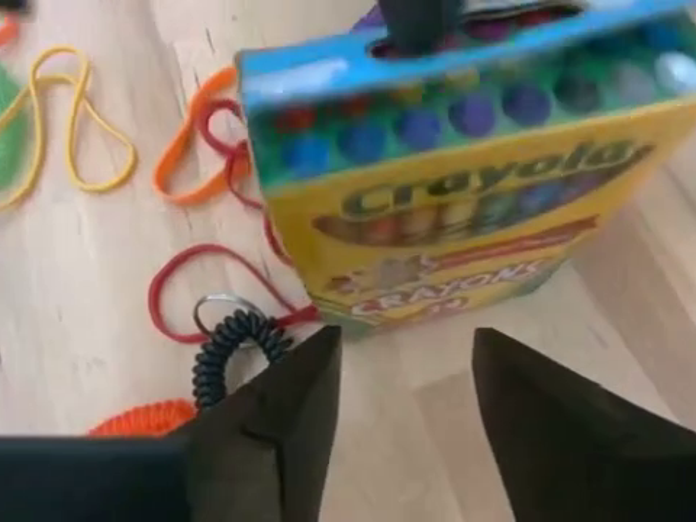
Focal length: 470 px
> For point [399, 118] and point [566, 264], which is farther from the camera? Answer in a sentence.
Of point [399, 118] and point [566, 264], the more remote from the camera is point [566, 264].
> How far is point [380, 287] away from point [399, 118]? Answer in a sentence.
As the crow flies, point [380, 287] to point [399, 118] is 5.5cm.
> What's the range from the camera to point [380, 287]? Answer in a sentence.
In this image, the depth of point [380, 287] is roughly 11.3cm.
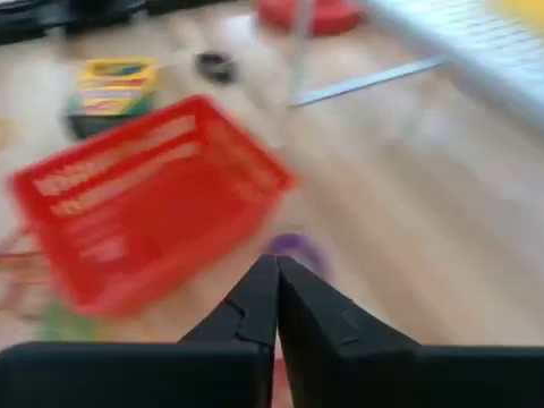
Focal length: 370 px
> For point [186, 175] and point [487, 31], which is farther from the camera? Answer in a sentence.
Of point [186, 175] and point [487, 31], the more remote from the camera is point [186, 175].
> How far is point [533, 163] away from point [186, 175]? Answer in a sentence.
As the crow flies, point [533, 163] to point [186, 175] is 31.8cm.
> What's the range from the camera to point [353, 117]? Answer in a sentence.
In this image, the depth of point [353, 117] is roughly 38.1cm.
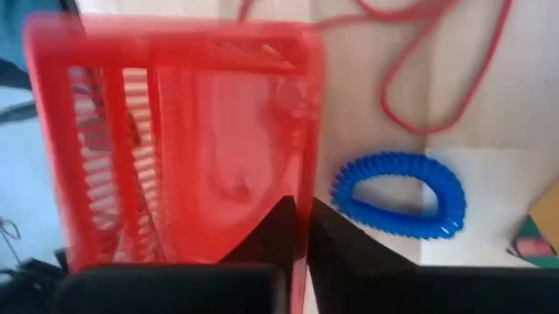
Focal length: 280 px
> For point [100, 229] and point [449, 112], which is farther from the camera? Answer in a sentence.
Of point [100, 229] and point [449, 112], the more remote from the camera is point [100, 229].
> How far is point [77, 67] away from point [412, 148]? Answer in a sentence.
As the crow flies, point [77, 67] to point [412, 148] is 15.3cm.
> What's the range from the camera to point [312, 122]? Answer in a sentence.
In this image, the depth of point [312, 122] is roughly 14.1cm.
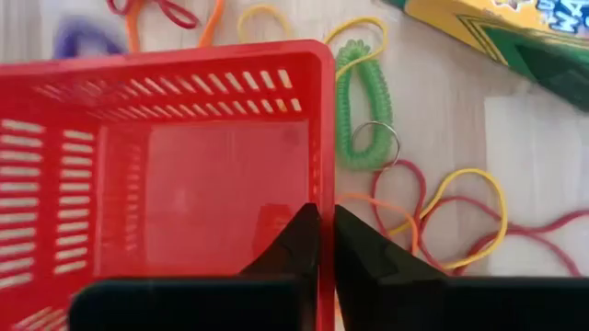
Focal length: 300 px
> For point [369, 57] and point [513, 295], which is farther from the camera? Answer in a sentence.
Of point [369, 57] and point [513, 295], the more remote from the camera is point [369, 57].
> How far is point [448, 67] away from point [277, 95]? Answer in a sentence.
As the crow flies, point [448, 67] to point [277, 95] is 8.5cm.
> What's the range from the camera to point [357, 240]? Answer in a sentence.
In this image, the depth of point [357, 240] is roughly 7.5cm.
